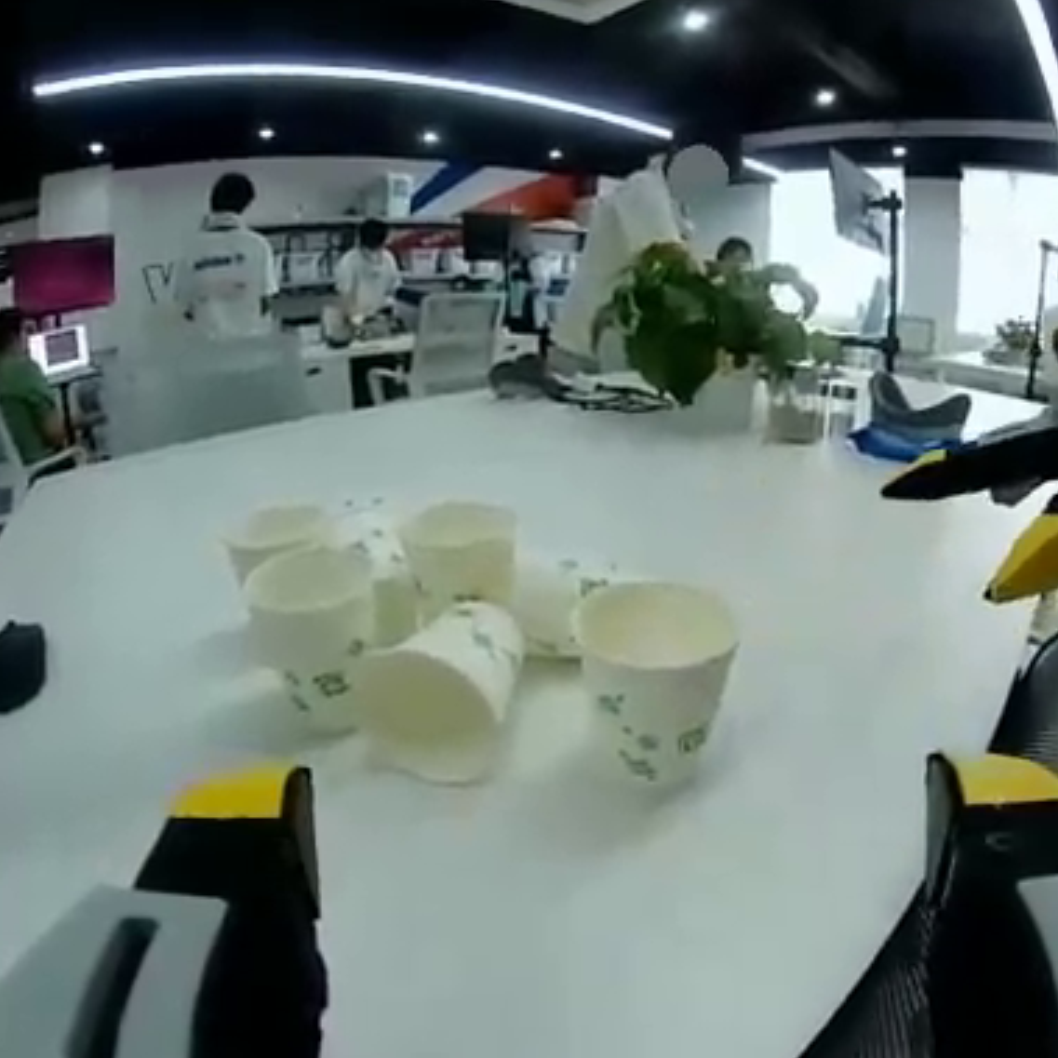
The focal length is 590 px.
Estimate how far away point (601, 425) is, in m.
0.995
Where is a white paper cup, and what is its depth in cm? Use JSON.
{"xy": [657, 640], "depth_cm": 27.0}
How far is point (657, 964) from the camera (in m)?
0.165
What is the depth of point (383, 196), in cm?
463.0
